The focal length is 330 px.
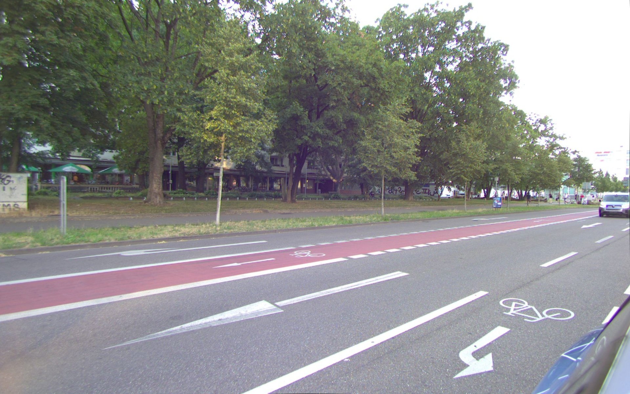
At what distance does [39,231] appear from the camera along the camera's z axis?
388 inches

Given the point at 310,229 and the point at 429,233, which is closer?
the point at 429,233

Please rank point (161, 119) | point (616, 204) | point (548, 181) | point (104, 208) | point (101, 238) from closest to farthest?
point (101, 238) → point (104, 208) → point (161, 119) → point (616, 204) → point (548, 181)

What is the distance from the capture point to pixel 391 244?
9.35m

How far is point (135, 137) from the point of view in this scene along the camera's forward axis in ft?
58.3

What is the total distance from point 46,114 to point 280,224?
8.99 metres

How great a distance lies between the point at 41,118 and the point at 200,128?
479 cm

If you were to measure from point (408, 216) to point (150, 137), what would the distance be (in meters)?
15.0

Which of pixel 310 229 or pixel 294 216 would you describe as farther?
pixel 294 216

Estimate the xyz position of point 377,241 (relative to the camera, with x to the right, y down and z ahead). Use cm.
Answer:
(208, 143, 1014)

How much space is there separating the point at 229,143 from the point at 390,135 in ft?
35.5

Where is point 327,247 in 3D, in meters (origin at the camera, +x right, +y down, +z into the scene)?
(0.45, 1.42, 8.93)

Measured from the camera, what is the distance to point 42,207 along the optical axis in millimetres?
13795

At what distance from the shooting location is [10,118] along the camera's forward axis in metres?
12.2

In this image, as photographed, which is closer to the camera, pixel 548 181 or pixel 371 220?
pixel 371 220

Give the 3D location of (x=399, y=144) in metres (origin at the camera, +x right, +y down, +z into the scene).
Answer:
(4.92, -2.59, 18.11)

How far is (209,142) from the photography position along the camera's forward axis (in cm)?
1172

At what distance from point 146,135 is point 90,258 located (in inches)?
570

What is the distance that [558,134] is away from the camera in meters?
53.1

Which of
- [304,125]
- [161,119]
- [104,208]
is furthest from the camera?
[161,119]

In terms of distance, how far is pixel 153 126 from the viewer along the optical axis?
59.3 feet

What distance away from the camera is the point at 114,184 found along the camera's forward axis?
36.8 meters

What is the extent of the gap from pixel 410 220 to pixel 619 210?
18.5 meters
